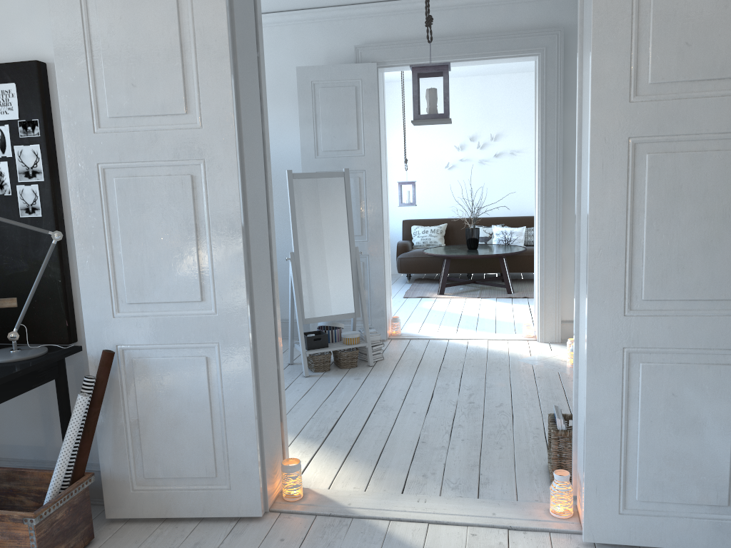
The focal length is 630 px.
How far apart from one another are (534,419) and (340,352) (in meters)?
1.82

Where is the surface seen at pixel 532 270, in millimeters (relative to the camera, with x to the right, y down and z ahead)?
(2162, -192, 8210)

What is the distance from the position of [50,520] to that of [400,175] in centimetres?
765

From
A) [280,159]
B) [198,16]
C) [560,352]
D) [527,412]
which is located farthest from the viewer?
[280,159]

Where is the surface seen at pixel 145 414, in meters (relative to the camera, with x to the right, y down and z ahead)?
(-0.90, 0.53, 2.58)

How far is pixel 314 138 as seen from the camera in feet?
17.4

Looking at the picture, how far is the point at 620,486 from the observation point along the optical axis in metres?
2.30

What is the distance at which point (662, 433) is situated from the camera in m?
2.23

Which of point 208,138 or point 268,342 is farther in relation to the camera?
point 268,342

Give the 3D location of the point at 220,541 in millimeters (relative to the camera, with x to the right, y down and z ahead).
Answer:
(-573, 1011, 2497)

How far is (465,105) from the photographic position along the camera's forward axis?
29.5ft

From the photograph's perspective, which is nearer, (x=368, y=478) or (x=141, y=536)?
(x=141, y=536)

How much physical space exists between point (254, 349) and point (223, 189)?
2.17ft

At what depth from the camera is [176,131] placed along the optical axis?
2.39 m

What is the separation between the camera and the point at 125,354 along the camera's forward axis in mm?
2552

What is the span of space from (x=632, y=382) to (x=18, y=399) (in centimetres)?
260

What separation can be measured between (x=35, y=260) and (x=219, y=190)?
906 mm

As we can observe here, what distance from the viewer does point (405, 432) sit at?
11.5ft

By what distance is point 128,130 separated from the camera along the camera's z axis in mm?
2402

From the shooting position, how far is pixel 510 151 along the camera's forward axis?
894 centimetres

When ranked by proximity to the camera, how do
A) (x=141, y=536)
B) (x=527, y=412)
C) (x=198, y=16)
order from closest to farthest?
(x=198, y=16)
(x=141, y=536)
(x=527, y=412)

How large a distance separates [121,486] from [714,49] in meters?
2.72

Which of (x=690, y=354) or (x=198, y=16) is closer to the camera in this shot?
(x=690, y=354)
